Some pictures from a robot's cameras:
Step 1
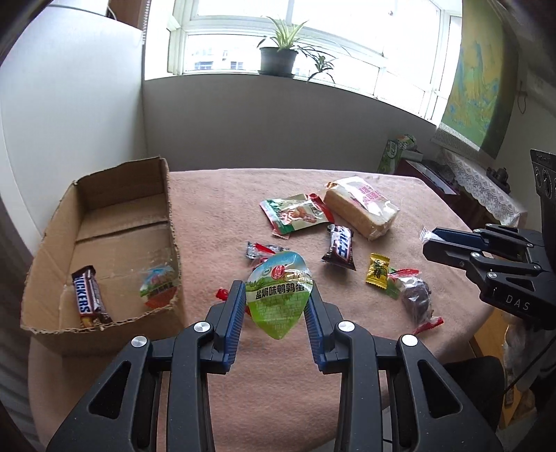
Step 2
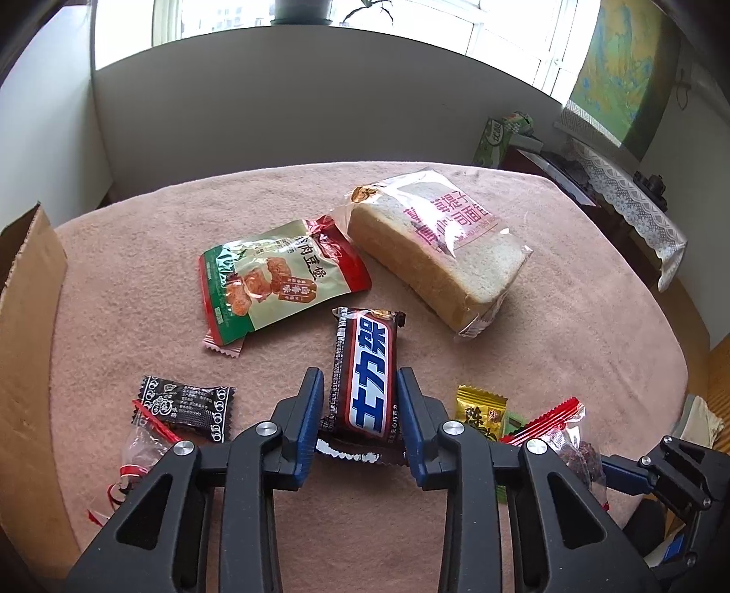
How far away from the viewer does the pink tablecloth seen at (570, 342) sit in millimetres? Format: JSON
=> {"answer_mm": 163}
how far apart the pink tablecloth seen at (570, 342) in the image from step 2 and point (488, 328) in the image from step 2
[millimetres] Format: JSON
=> {"answer_mm": 76}
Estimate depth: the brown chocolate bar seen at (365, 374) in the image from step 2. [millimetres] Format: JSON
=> {"answer_mm": 106}
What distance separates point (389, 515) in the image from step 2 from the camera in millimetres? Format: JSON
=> {"answer_mm": 92}
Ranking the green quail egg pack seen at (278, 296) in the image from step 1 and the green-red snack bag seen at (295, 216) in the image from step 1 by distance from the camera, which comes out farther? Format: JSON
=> {"answer": "green-red snack bag"}
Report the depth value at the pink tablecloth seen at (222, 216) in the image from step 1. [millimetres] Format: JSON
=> {"answer_mm": 286}
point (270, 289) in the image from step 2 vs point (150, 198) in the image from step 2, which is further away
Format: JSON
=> {"answer": "point (150, 198) in the image from step 2"}
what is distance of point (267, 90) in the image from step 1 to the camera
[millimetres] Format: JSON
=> {"answer_mm": 656}
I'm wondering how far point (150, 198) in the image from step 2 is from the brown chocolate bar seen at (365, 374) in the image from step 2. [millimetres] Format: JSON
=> {"answer_mm": 256}
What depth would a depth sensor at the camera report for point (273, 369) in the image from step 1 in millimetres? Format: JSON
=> {"answer_mm": 147}
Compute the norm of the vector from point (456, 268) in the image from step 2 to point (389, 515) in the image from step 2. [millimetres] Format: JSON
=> {"answer_mm": 125}
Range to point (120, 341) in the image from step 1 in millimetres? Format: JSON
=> {"answer_mm": 113}
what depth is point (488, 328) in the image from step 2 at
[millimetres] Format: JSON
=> {"answer_mm": 162}
